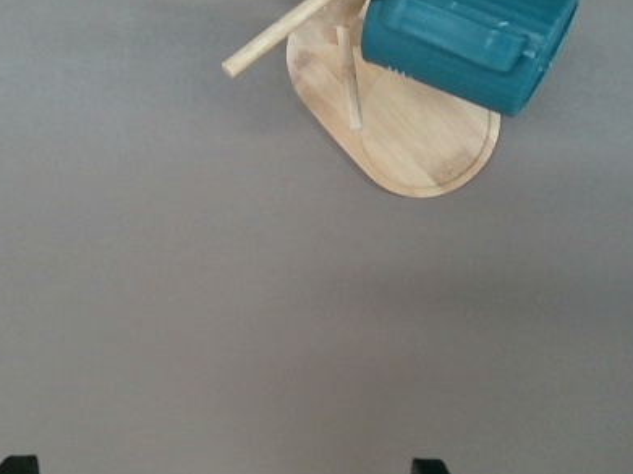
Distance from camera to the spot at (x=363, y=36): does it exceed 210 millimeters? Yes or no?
Yes
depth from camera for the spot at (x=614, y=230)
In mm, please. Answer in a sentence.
The range from the camera to the spot at (x=614, y=230) is 623 millimeters.
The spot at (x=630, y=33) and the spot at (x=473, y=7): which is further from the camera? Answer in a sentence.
Depth comparison of the spot at (x=630, y=33) and the spot at (x=473, y=7): the farther is the spot at (x=630, y=33).
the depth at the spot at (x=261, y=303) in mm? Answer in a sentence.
The range from the camera to the spot at (x=261, y=303) is 626 millimeters.
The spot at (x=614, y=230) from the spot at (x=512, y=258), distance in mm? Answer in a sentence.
In the real scene, the spot at (x=614, y=230) and the spot at (x=512, y=258) are separated by 98 millimeters, point to point.
